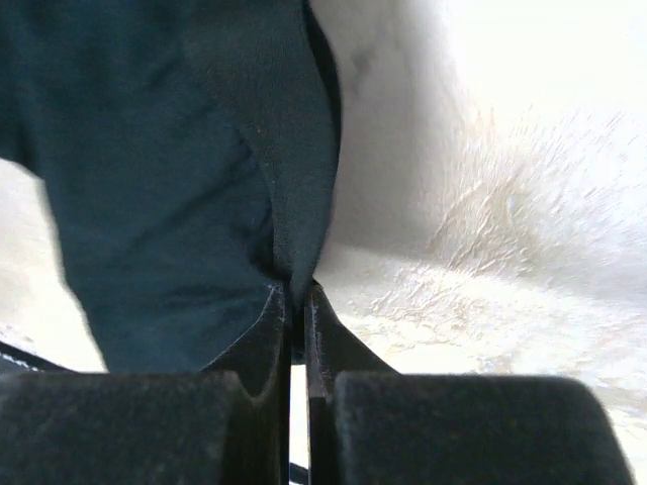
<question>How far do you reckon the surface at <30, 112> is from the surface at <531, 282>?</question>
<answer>21 centimetres</answer>
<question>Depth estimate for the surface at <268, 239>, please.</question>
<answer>17 centimetres</answer>
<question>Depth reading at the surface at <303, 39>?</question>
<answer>13 centimetres</answer>
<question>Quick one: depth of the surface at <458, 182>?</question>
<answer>14 centimetres</answer>
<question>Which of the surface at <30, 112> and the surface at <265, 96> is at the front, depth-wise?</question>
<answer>the surface at <265, 96></answer>
